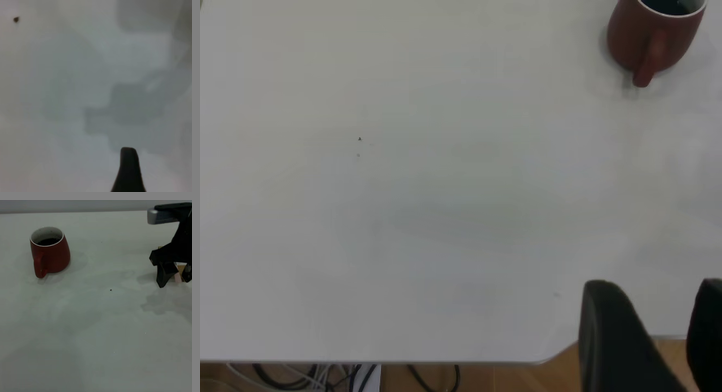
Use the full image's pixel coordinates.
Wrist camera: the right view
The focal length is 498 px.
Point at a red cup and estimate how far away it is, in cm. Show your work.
Position in the image: (652, 32)
Opposite edges: (607, 43), (690, 43)
Apparent size = 690 - 607 = 83 px
Real size: about 9.0 cm
Distance from the camera = focal length * real size / apparent size = 498 * 9.0 / 83 = 54.0 cm
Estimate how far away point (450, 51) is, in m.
0.59
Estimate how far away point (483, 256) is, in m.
0.48
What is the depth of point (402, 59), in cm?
57.9
